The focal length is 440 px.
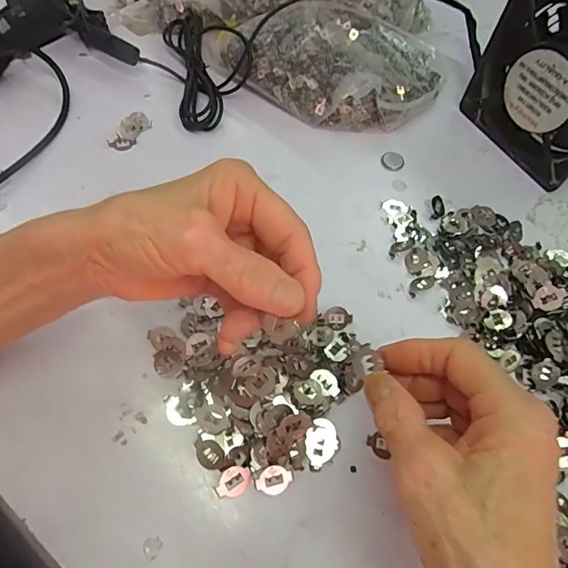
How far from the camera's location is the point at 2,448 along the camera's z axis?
24.5 centimetres

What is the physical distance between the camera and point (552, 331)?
28.3 cm

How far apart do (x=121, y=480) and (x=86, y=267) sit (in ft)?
0.401

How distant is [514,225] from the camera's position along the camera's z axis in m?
0.347

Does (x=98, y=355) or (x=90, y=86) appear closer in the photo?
(x=98, y=355)

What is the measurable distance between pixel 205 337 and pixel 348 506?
0.129 metres

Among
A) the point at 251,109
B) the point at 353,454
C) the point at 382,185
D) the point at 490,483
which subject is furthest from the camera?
the point at 251,109

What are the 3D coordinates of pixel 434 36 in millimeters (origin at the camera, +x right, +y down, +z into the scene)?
(162, -267, 476)

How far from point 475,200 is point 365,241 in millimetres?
106

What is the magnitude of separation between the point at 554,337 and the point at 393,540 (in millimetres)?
159

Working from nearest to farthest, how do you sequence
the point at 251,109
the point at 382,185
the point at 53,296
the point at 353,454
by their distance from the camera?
1. the point at 53,296
2. the point at 353,454
3. the point at 382,185
4. the point at 251,109

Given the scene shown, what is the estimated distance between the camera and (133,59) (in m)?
0.397

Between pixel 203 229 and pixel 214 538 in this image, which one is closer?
pixel 203 229

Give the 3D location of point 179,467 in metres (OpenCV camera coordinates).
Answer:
(-0.059, 0.103, 0.248)

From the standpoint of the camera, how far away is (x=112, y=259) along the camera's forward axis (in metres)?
0.197

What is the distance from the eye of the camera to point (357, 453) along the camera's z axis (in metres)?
0.258

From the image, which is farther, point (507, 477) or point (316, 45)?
point (316, 45)

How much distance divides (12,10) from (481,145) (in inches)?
17.40

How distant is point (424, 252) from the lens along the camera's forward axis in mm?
328

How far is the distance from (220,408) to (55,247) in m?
0.125

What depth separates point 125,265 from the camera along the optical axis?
198 mm

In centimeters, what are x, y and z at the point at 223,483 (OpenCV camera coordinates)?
(-3.3, 11.0, 24.4)

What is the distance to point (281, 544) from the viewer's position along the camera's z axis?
0.234 metres
